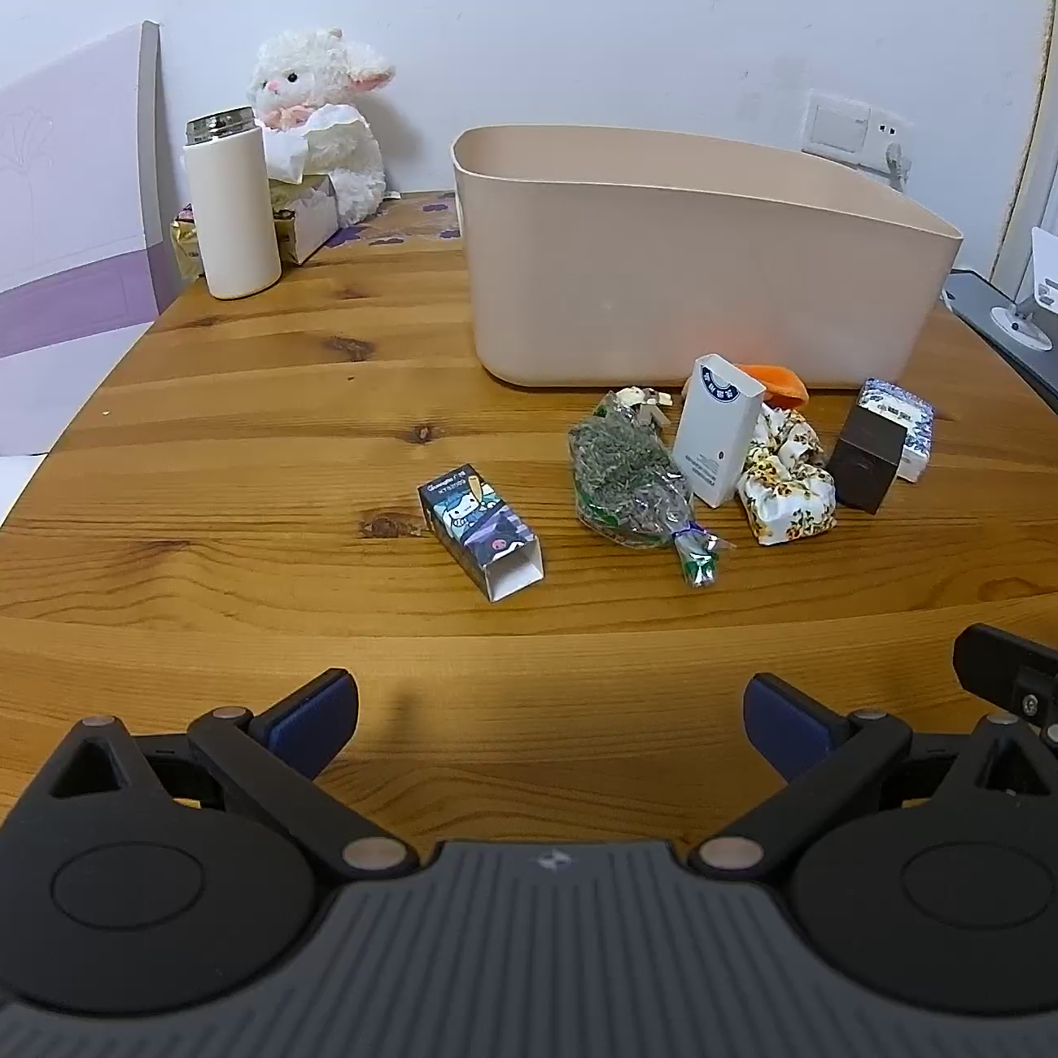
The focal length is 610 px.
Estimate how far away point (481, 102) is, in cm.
55.9
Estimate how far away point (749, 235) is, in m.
0.250
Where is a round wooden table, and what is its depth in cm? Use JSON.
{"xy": [227, 455], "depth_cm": 27.7}
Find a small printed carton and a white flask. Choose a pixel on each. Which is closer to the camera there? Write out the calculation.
Small printed carton: at (480, 530), depth ≈ 21.6 cm
White flask: at (231, 212), depth ≈ 36.5 cm
Depths: 21.6 < 36.5
Closer to the camera: small printed carton
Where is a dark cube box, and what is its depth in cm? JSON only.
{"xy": [866, 459], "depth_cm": 25.1}
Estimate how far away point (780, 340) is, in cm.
30.1
